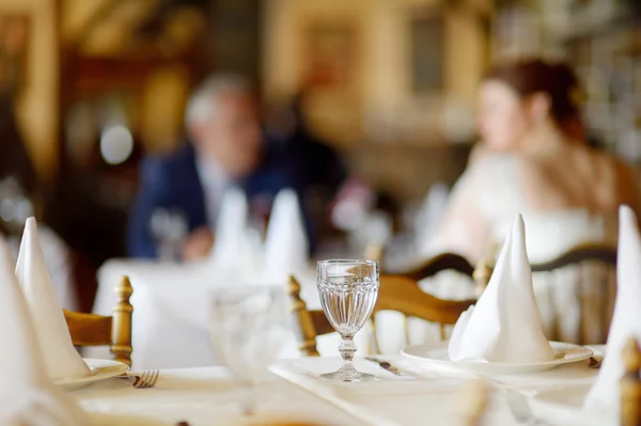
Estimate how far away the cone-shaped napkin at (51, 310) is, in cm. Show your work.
Edge pixels: (26, 219), (83, 376)
Actual size parallel to the image plane ≈ 20.4 cm
Size in pixels = √((83 - 26)² + (376 - 219)²) = 167 px
Focal length ≈ 1550 px
Distance from the camera = focal length × actual size / size in pixels = 1550 × 20.4 / 167 = 189.3 cm
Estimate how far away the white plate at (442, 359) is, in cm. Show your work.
Edge pixels: (401, 353), (592, 353)
Actual size parallel to the image plane ≈ 24.4 cm
Size in pixels = 592 - 401 = 191 px
Distance from the camera = focal length × actual size / size in pixels = 1550 × 24.4 / 191 = 198.0 cm
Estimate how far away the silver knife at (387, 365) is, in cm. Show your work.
Edge pixels: (370, 357), (404, 375)
Actual size parallel to the image plane ≈ 5.0 cm
Size in pixels = √((404 - 370)² + (375 - 357)²) = 38 px
Distance from the camera = focal length × actual size / size in pixels = 1550 × 5.0 / 38 = 203.9 cm
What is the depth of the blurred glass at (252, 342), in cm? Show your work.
Edge pixels: (248, 285), (248, 415)
Actual size parallel to the image plane ≈ 14.3 cm
Size in pixels = 415 - 285 = 130 px
Distance from the camera = focal length × actual size / size in pixels = 1550 × 14.3 / 130 = 170.5 cm
